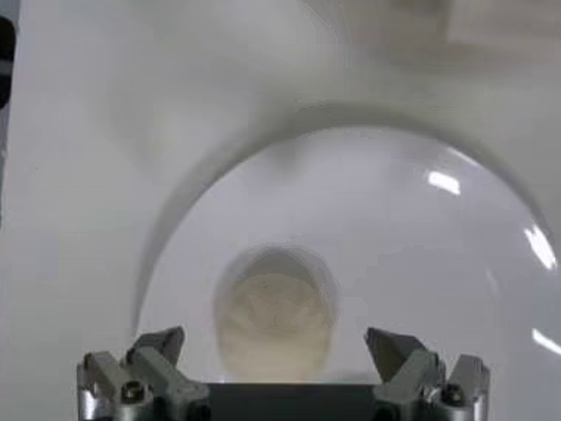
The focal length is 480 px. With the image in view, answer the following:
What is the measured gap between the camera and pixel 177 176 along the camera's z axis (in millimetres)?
349

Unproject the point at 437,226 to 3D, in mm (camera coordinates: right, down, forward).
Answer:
(116, 12, 366)

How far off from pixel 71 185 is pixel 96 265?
0.060 metres

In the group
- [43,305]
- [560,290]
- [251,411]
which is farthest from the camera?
[560,290]

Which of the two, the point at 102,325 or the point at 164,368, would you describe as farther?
the point at 102,325

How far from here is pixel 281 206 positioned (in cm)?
34.5

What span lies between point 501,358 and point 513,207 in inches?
4.47

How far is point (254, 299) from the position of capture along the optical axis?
1.133 ft

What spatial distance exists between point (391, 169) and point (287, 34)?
128 millimetres

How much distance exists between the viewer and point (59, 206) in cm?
33.5

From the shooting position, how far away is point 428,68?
1.252 feet

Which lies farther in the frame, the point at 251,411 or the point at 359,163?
the point at 359,163

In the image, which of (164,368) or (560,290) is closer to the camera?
(164,368)

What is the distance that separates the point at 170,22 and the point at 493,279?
0.308 meters

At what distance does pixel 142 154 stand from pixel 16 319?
145 millimetres

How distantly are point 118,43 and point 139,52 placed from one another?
0.016m

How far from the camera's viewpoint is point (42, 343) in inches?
12.82

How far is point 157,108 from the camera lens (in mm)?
351

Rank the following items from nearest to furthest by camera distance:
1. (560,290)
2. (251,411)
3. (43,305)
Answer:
(251,411) → (43,305) → (560,290)

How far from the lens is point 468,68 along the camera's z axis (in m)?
0.386

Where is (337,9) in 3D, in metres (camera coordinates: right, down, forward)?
(0.043, -0.153, 0.376)

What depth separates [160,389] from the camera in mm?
153

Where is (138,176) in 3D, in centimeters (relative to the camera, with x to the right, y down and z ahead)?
(-10.3, -2.4, 34.5)
